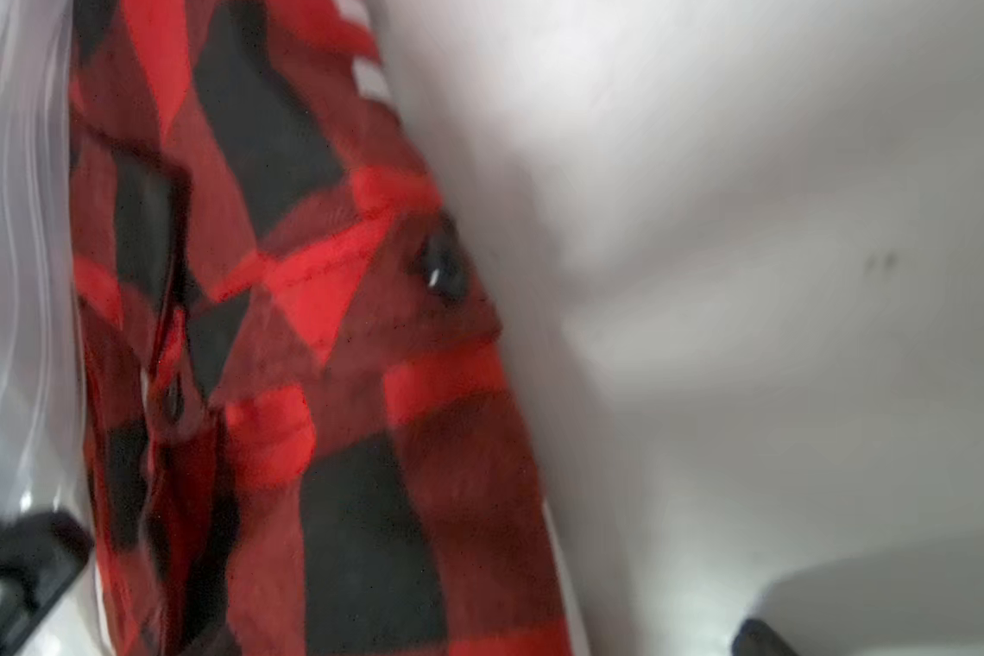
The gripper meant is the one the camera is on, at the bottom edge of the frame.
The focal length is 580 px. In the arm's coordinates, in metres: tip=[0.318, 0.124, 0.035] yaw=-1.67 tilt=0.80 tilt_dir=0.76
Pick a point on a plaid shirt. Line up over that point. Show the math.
Plaid shirt: at (312, 462)
Going straight down, the gripper lands at: (479, 650)
Offset right in the picture ≈ -0.038 m
Offset up in the picture ≈ 0.024 m
Picture right, in the arm's axes = (cos(yaw), sin(yaw)) = (cos(-1.67), sin(-1.67)) = (-0.099, -0.995)
Picture up, in the arm's axes = (-sin(yaw), cos(yaw)) = (0.995, -0.099)
Move = offset right × picture right + offset up × picture up = -0.038 × (-0.099, -0.995) + 0.024 × (0.995, -0.099) = (0.028, 0.035) m
New position = tip + move = (0.318, 0.124) + (0.028, 0.035) = (0.346, 0.159) m
Length of the move = √(0.028² + 0.035²) = 0.045 m
Lined up already (within 0.02 m)? 0.045 ≥ 0.02, so no
